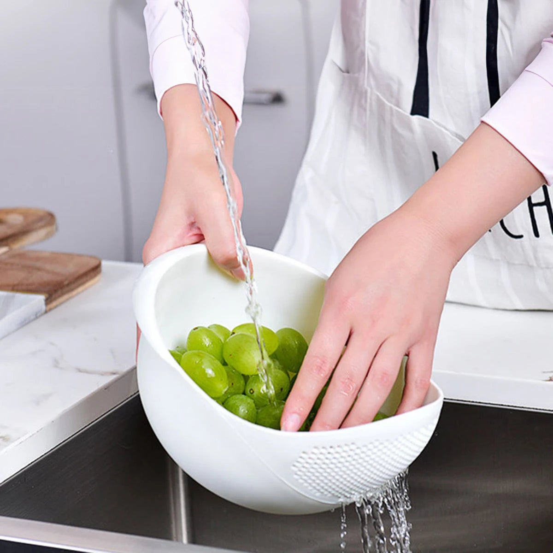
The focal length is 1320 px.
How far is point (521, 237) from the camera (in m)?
1.27
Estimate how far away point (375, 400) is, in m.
0.91
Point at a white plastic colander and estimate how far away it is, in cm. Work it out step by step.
Location: (237, 439)
Edges: (140, 277), (356, 497)
Size in the image = √((356 - 140)² + (497 - 277)²) = 308 px
True size ≈ 21.0 cm
Distance = focal length × true size / size in the image = 1320 × 21.0 / 308 = 90.0 cm
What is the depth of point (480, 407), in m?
1.14
